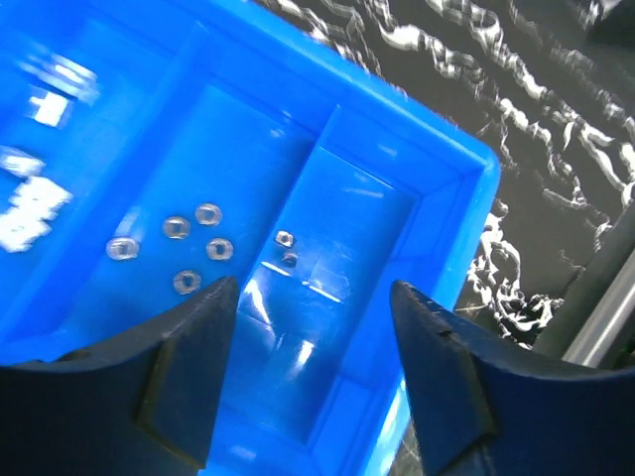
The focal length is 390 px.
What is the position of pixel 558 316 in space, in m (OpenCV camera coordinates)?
(0.185, 0.058, 0.296)

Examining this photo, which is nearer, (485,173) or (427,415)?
(427,415)

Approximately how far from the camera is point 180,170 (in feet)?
0.787

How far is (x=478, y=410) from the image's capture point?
0.071m

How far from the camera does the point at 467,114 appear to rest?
0.300 metres

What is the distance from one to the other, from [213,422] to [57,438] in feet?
0.238

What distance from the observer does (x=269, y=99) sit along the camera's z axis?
0.234 m

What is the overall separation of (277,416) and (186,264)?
10.8 cm

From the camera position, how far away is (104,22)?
235mm

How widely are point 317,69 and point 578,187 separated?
25.3 centimetres

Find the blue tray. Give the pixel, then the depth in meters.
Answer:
(451,198), 0.218 meters

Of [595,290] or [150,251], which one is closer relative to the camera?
[150,251]

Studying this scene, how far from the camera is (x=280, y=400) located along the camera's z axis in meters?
0.236

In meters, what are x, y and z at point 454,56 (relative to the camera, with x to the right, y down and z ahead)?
(0.108, -0.147, 0.304)

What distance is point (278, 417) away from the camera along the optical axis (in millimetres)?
234

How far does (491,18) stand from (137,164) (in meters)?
0.301

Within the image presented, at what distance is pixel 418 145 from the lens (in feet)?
0.690

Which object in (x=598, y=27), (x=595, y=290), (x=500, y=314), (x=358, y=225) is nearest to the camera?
(x=358, y=225)
